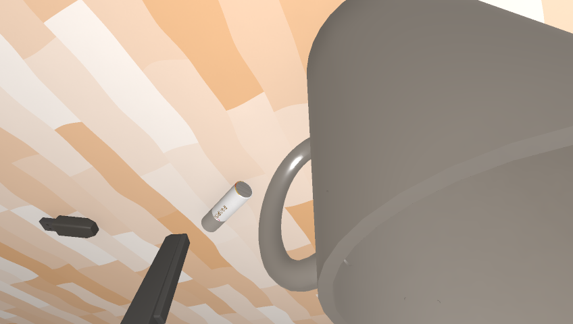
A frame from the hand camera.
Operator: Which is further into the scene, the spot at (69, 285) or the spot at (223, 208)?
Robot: The spot at (69, 285), by depth.
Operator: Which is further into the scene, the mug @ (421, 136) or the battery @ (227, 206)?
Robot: The battery, by depth.
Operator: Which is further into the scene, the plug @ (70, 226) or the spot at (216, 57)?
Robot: The plug @ (70, 226), by depth.
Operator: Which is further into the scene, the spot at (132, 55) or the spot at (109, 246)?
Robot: The spot at (109, 246), by depth.
